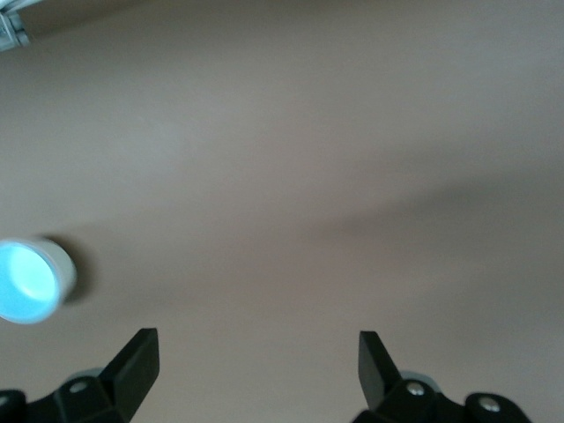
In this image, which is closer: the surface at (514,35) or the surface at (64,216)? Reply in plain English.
Weighing the surface at (514,35) against the surface at (64,216) for camera distance, the nearer is the surface at (514,35).

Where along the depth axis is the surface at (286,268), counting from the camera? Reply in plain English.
Measured from the camera, the surface at (286,268) is 522 millimeters away.

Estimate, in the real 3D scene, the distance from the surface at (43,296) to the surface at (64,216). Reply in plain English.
Measured in 3D, the distance from the surface at (43,296) to the surface at (64,216) is 136 millimeters.

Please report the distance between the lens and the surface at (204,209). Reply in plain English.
In camera coordinates, the surface at (204,209) has a depth of 508 millimeters.

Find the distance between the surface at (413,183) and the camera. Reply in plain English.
From the lens, the surface at (413,183) is about 484 millimeters away.

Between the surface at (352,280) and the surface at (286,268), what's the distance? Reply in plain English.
In the real scene, the surface at (352,280) and the surface at (286,268) are separated by 101 millimeters, point to point.

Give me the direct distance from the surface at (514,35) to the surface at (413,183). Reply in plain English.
The distance separating the surface at (514,35) and the surface at (413,183) is roughly 225 millimeters.

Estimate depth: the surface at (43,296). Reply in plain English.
Measured from the camera, the surface at (43,296) is 537 millimeters away.

